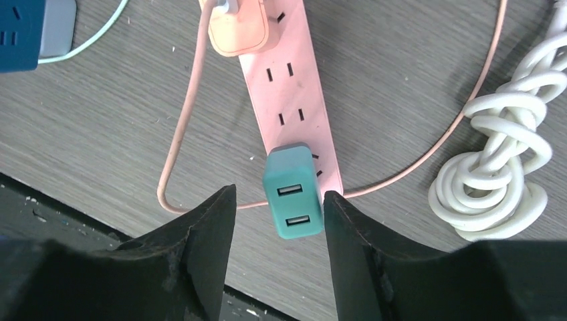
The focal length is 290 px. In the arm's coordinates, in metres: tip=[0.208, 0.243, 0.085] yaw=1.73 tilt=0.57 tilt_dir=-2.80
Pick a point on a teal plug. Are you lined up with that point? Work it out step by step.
Teal plug: at (290, 176)
Where the gripper would land: (279, 194)
Offset right in the image ≈ 0.006 m
Offset up in the image ≈ 0.009 m
Image right, in the arm's axes = (cos(yaw), sin(yaw)) = (cos(1.73), sin(1.73)) = (-0.159, 0.987)
Image up, in the arm's axes = (-sin(yaw), cos(yaw)) = (-0.987, -0.159)
Move = offset right × image right + offset up × image up = 0.006 × (-0.159, 0.987) + 0.009 × (-0.987, -0.159) = (-0.010, 0.004) m
Goal = tip + move = (0.208, 0.243) + (-0.010, 0.004) = (0.198, 0.247) m
Length of the move = √((-0.010)² + 0.004²) = 0.011 m
Lined up (within 0.02 m)? 0.011 < 0.02, so yes
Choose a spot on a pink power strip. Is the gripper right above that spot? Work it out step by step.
Pink power strip: at (280, 70)
Where the gripper would land: (279, 194)
Offset right in the image ≈ -0.006 m
Offset up in the image ≈ 0.060 m
Image right, in the arm's axes = (cos(yaw), sin(yaw)) = (cos(1.73), sin(1.73)) = (-0.159, 0.987)
Image up, in the arm's axes = (-sin(yaw), cos(yaw)) = (-0.987, -0.159)
Move = offset right × image right + offset up × image up = -0.006 × (-0.159, 0.987) + 0.060 × (-0.987, -0.159) = (-0.058, -0.015) m
Goal = tip + move = (0.208, 0.243) + (-0.058, -0.015) = (0.150, 0.228) m
Length of the move = √((-0.058)² + (-0.015)²) = 0.060 m
Lined up (within 0.02 m)? 0.060 ≥ 0.02, so no
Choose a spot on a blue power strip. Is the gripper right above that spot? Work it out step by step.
Blue power strip: at (22, 23)
Where the gripper would land: (279, 194)
Offset right in the image ≈ -0.151 m
Offset up in the image ≈ 0.085 m
Image right, in the arm's axes = (cos(yaw), sin(yaw)) = (cos(1.73), sin(1.73)) = (-0.159, 0.987)
Image up, in the arm's axes = (-sin(yaw), cos(yaw)) = (-0.987, -0.159)
Move = offset right × image right + offset up × image up = -0.151 × (-0.159, 0.987) + 0.085 × (-0.987, -0.159) = (-0.060, -0.163) m
Goal = tip + move = (0.208, 0.243) + (-0.060, -0.163) = (0.148, 0.080) m
Length of the move = √((-0.060)² + (-0.163)²) = 0.174 m
Lined up (within 0.02 m)? 0.174 ≥ 0.02, so no
